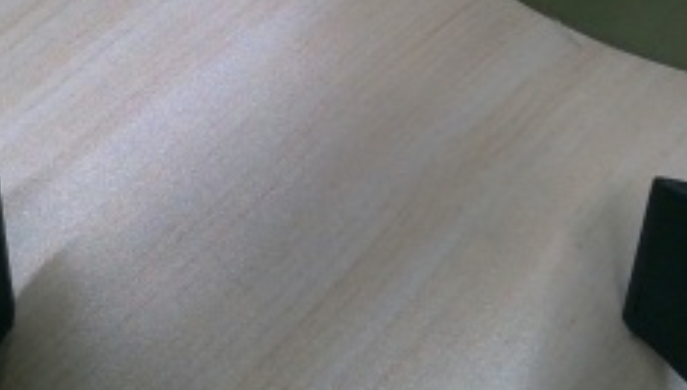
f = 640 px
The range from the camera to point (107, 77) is 4.4 in.
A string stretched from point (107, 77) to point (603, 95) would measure 3.6 in.
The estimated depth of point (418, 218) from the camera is 4.2 in.
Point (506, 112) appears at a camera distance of 4.6 in.
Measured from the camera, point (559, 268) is 4.2 in away.
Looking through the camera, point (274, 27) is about 4.7 in away.
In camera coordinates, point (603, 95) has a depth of 4.8 in.
